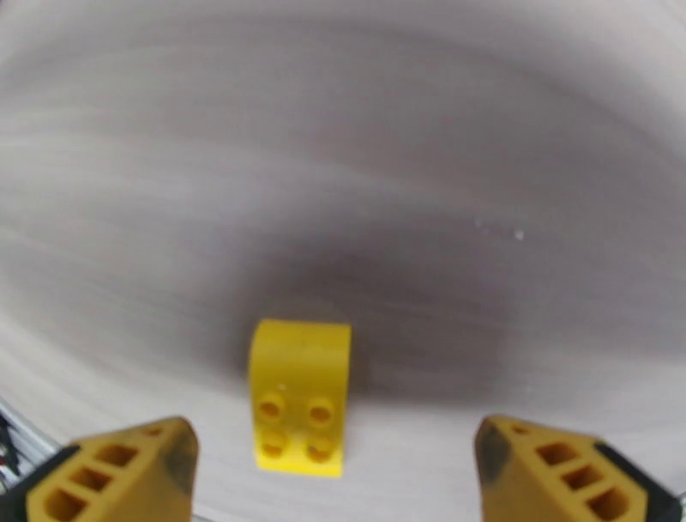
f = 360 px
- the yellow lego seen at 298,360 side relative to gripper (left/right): left
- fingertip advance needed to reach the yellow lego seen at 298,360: 2.4 centimetres
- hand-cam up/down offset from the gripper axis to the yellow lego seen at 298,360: 1.0 centimetres up
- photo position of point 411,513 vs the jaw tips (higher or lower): lower
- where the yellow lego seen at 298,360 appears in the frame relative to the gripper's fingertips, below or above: above
